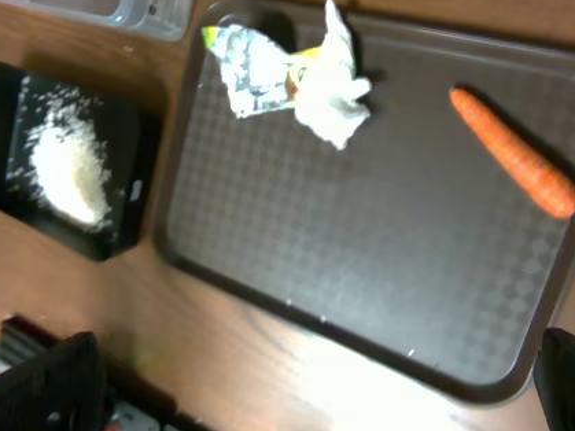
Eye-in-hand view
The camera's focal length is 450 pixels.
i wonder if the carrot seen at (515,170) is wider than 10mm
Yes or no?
Yes.
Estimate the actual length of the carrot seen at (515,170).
Approx. 136mm.
